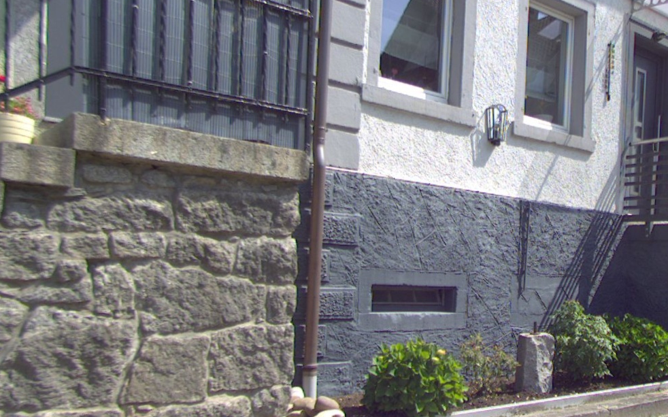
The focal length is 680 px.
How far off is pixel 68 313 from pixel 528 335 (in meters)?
3.85

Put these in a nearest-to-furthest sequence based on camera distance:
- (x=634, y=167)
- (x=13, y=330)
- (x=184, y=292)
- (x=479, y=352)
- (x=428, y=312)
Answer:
1. (x=13, y=330)
2. (x=184, y=292)
3. (x=479, y=352)
4. (x=428, y=312)
5. (x=634, y=167)

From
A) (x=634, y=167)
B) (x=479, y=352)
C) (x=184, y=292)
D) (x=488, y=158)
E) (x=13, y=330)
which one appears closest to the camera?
(x=13, y=330)

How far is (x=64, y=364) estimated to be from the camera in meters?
3.46

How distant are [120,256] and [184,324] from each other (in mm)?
469

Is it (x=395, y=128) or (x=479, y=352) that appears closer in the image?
(x=479, y=352)

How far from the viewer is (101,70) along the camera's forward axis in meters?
3.52

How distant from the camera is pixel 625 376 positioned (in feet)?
20.8

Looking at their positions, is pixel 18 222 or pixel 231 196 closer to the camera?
pixel 18 222

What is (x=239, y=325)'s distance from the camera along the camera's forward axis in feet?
13.0

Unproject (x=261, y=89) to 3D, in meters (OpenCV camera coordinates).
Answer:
(-0.39, -0.65, 4.05)

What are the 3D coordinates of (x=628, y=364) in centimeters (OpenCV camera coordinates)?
(296, 150, 634)

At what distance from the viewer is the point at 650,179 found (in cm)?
728

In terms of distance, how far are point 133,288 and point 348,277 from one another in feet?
7.60

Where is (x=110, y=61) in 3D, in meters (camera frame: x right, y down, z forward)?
(-1.08, -0.69, 3.64)

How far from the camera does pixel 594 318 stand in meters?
6.18

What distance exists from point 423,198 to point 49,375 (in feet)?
11.6

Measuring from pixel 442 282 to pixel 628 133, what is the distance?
129 inches

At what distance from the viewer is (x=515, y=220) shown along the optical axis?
6.66 metres

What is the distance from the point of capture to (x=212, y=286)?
3.88 meters

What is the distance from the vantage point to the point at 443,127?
637cm

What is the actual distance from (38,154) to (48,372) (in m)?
0.98
